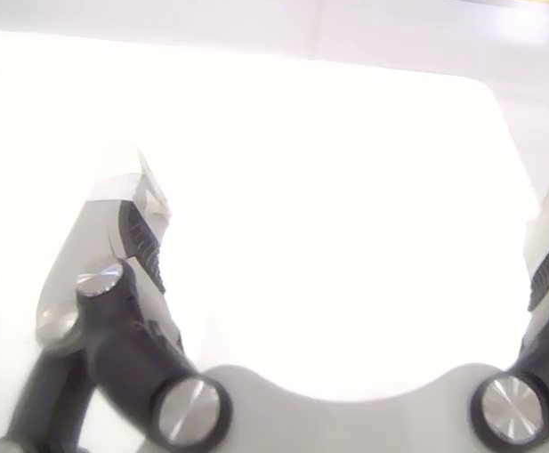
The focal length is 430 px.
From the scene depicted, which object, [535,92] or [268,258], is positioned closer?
[268,258]

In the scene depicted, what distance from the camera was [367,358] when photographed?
27.8cm

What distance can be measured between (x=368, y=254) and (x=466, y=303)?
0.075 m

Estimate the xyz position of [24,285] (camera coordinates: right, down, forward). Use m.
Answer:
(-0.154, 0.034, 0.313)

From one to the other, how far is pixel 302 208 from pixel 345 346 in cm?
10.5

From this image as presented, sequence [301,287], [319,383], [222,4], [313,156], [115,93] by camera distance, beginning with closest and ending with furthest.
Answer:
[319,383]
[301,287]
[313,156]
[115,93]
[222,4]

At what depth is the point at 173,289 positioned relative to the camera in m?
0.308

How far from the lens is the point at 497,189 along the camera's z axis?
0.344 meters

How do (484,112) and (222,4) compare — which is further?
(222,4)

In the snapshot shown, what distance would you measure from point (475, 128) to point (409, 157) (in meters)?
0.084

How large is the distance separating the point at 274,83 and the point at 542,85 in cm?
144.5

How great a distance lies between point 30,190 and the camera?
0.352 metres

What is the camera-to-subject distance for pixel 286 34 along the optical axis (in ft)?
5.042

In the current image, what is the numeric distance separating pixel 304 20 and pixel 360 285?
1532 millimetres

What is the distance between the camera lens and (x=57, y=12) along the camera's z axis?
1604mm

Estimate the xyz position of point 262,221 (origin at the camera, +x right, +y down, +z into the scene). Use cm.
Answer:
(-0.8, -0.3, 33.4)

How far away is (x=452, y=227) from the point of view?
32.5 centimetres

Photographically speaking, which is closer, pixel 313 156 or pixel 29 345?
pixel 29 345

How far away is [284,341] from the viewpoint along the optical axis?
28.7 centimetres

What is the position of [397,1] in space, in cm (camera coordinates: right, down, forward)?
(51.6, -96.5, 167.4)

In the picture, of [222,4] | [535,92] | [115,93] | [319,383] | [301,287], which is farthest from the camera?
[222,4]

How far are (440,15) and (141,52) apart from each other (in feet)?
5.316

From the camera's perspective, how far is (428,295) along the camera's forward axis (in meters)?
0.297
